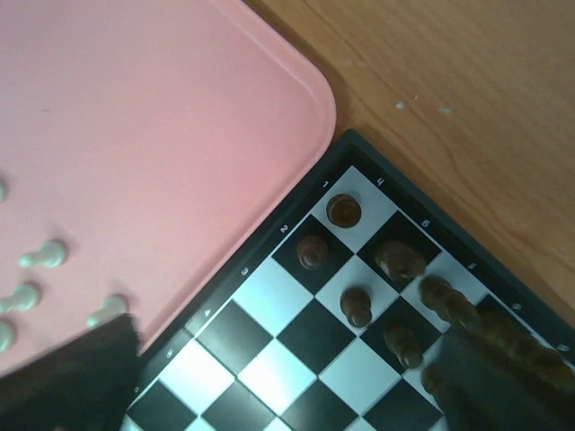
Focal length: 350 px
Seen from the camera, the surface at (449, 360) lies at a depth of 0.08 m.
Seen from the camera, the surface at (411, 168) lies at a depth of 0.20 m.
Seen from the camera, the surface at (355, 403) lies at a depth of 0.19 m.
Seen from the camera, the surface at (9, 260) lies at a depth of 0.21 m.
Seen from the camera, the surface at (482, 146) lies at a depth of 0.19 m.
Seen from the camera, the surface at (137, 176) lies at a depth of 0.21 m.
